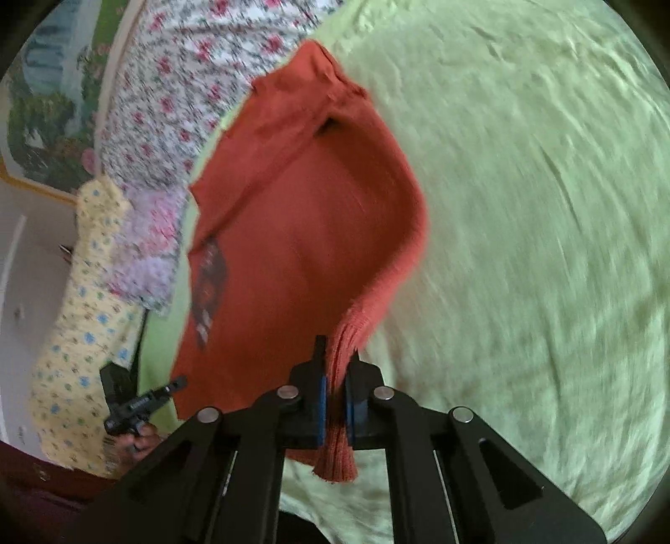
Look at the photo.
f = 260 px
- sweater (x, y): [305, 234]
- farther from lens, pixel [133, 326] or pixel [533, 369]: Pixel [133, 326]
- measured depth of pixel [335, 403]: 9.0 cm
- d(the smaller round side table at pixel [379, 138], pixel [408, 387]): Not in this picture
